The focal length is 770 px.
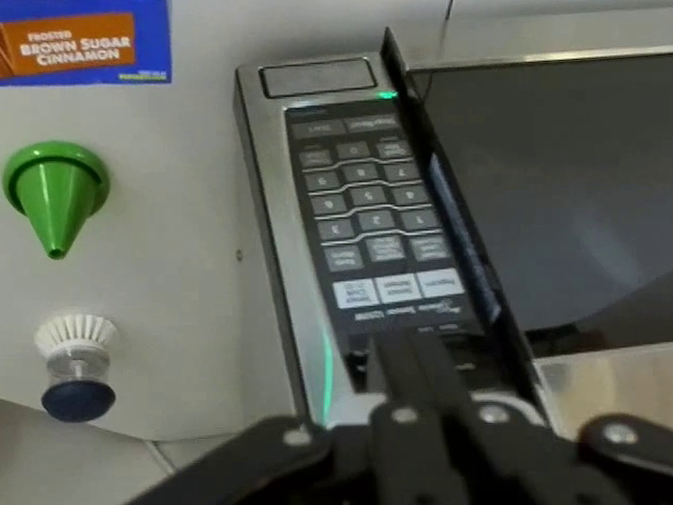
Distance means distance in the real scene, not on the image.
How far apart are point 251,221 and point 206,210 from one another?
11.7cm

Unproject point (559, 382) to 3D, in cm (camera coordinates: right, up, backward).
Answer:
(8.8, -5.2, -31.2)

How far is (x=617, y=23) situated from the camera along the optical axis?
0.48 meters

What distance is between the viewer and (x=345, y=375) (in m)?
0.32

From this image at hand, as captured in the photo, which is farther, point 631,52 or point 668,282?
point 631,52

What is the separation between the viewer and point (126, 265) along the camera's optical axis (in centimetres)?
59.7

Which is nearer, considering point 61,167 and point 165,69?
point 165,69

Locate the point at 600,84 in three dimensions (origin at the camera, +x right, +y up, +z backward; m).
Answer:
(0.145, 0.092, -0.446)

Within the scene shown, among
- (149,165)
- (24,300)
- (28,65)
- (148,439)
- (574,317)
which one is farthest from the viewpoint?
(148,439)

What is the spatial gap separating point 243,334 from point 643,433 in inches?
23.19

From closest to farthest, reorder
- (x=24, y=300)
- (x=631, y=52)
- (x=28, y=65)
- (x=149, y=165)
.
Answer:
(x=28, y=65) < (x=631, y=52) < (x=149, y=165) < (x=24, y=300)

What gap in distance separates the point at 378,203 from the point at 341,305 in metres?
0.07

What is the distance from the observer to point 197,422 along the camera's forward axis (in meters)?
0.81

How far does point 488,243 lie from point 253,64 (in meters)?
0.19

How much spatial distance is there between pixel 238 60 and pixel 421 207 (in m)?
0.17

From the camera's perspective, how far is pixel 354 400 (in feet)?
1.04

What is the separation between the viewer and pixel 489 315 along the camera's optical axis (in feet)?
1.14

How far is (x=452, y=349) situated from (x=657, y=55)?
0.803 feet

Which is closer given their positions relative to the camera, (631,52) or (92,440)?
(631,52)

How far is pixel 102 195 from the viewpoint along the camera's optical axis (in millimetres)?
531

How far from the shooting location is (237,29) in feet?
1.54

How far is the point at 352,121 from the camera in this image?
0.43 m

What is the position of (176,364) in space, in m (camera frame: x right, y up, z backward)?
(-0.152, -0.106, -0.718)
